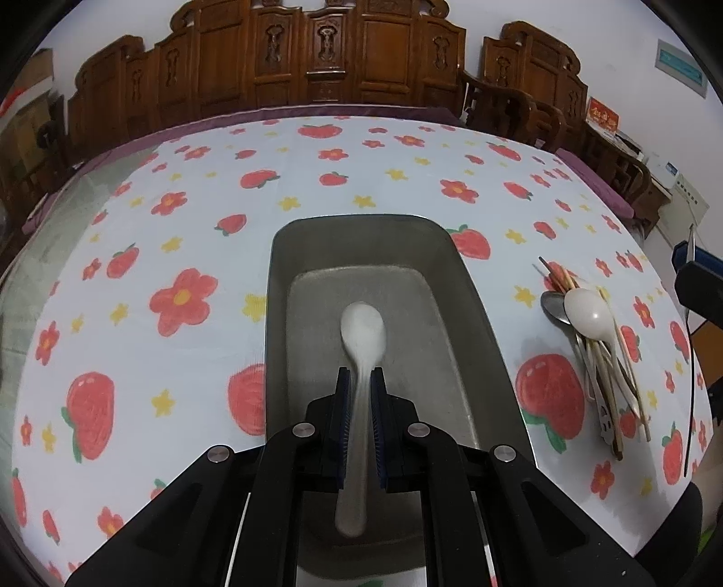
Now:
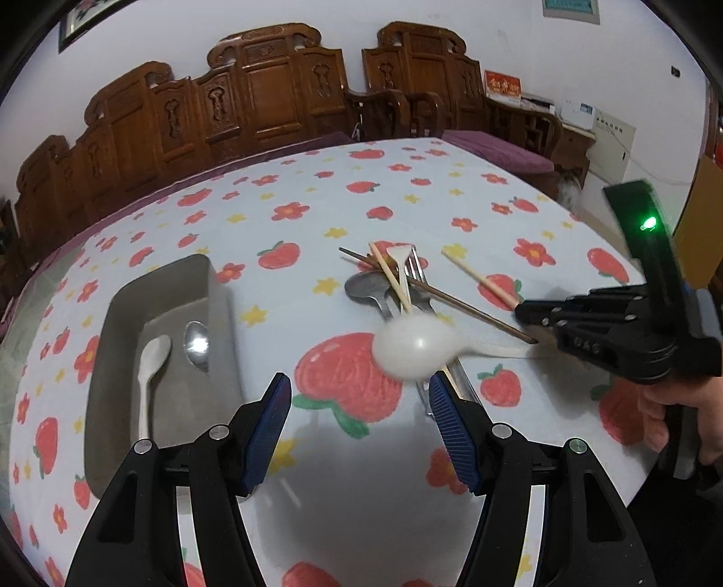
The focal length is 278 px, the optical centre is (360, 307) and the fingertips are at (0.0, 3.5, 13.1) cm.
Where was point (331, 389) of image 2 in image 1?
[543, 406]
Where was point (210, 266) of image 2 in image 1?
[446, 236]
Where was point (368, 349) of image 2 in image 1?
[567, 373]
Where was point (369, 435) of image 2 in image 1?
[566, 451]
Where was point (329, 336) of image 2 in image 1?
[537, 352]
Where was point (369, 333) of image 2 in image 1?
[563, 357]
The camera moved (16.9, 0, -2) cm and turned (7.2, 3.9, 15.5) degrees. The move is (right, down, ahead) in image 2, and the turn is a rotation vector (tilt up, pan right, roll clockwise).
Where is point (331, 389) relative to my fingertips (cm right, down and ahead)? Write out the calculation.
Same point in image 1: (543, 406)
Lens distortion: too large to triangulate
Estimated depth ≈ 19.2 cm
Right of the camera ≈ -2.1 cm
Down from the camera ≈ 5.8 cm
Offset = (right, down, depth) - fingertips = (-2.1, 5.8, 19.2) - (0.0, 3.5, 13.1) = (-2.1, 2.3, 6.1) cm
Between the fingers? no
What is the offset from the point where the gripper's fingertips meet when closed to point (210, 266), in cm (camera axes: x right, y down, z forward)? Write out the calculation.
Same point in image 1: (446, 236)
Lens distortion: too large to triangulate
Estimated depth ≈ 20.8 cm
Right of the camera ≈ -12.7 cm
Down from the camera ≈ -3.5 cm
Offset = (right, down, depth) - fingertips = (-12.7, -3.5, 20.8) - (0.0, 3.5, 13.1) = (-12.7, -7.0, 7.7) cm
Between the fingers? no
